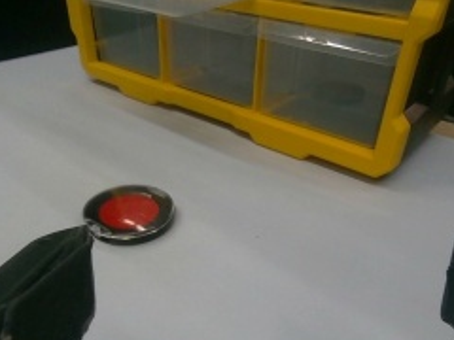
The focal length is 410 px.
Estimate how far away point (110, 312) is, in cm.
21.9
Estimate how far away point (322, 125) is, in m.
0.346
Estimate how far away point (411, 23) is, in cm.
26.2
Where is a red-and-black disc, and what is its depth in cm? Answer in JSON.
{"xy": [127, 214], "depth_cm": 27.8}
